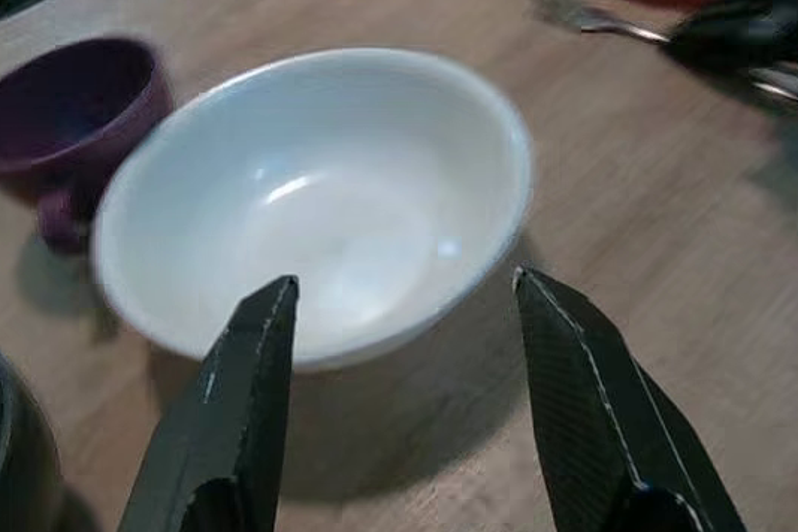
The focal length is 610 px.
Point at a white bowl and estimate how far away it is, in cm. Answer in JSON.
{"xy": [363, 174], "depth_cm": 26.9}
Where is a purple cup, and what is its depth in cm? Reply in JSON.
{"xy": [48, 133], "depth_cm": 30.5}
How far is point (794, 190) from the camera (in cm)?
23.1
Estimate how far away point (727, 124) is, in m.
0.262
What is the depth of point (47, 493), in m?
0.165
